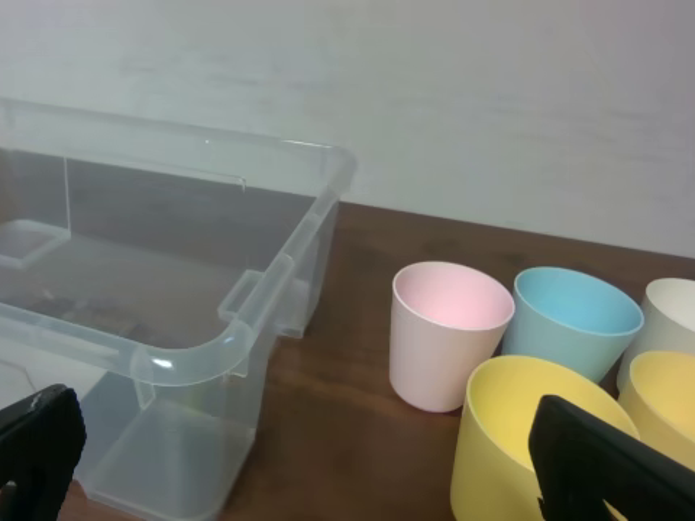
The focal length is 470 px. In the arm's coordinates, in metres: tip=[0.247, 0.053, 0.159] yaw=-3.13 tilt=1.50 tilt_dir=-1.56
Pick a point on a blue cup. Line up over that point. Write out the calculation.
Blue cup: at (566, 297)
Going straight down, the gripper lands: below the image
Error right in the image ≈ 0.191 m
Error up in the image ≈ 0.217 m
Image right, in the arm's axes = (cos(yaw), sin(yaw)) = (cos(-3.13), sin(-3.13)) = (-1.000, -0.012)
Image up, in the arm's axes = (-sin(yaw), cos(yaw)) = (0.012, -1.000)
Move = error right * image right + error up * image up = 0.191 * (-1.000, -0.012) + 0.217 * (0.012, -1.000) = (-0.188, -0.219) m
Target = tip + move = (0.247, 0.053) + (-0.188, -0.219) = (0.059, -0.166) m
Length of the move = sqrt((-0.188)^2 + (-0.219)^2) = 0.289 m
Lined up before the move (within 0.02 m)? 0.289 >= 0.02, so no
